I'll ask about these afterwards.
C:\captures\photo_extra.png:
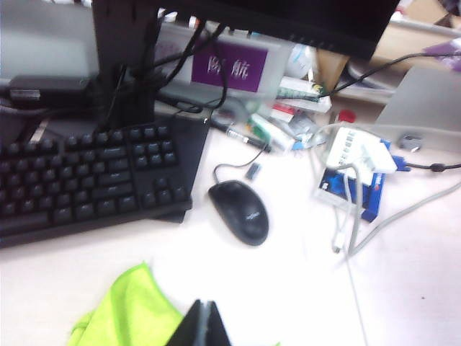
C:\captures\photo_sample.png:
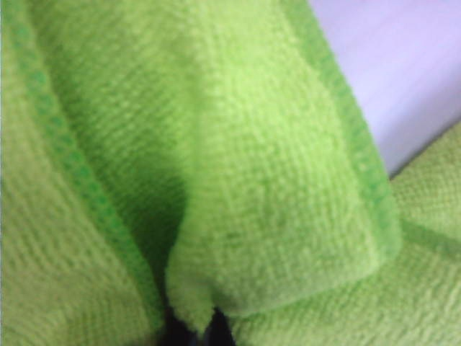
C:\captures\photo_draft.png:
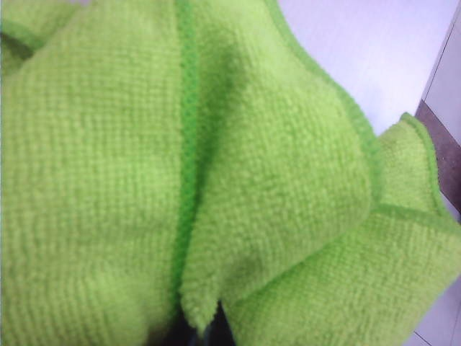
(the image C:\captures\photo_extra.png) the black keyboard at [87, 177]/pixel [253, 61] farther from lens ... Pixel [253, 61]
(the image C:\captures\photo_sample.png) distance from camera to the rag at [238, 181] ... 0.07 metres
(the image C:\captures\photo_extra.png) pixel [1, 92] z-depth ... 0.50 metres
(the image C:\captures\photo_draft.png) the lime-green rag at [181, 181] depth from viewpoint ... 0.08 metres
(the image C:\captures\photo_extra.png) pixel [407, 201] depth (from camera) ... 0.55 metres
